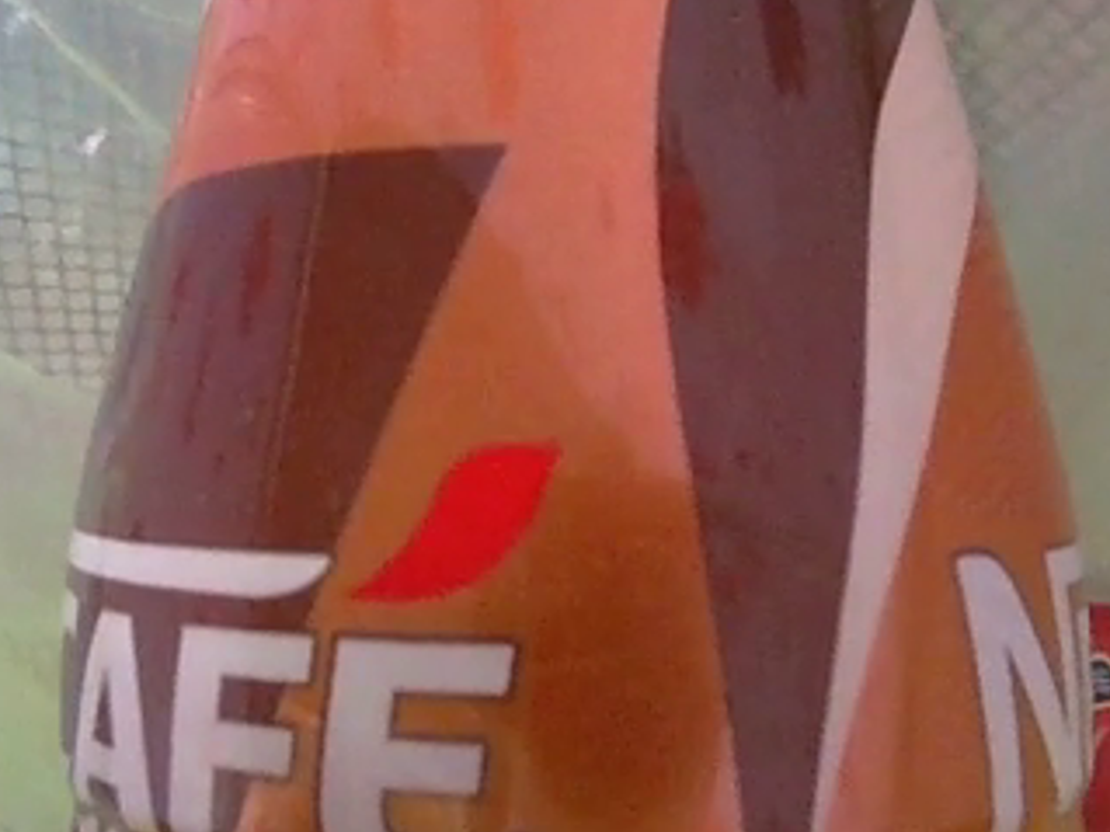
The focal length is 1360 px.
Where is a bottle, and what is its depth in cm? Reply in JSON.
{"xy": [575, 711], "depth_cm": 5.4}
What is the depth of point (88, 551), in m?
0.066
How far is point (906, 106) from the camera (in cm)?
6.5
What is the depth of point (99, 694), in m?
0.063
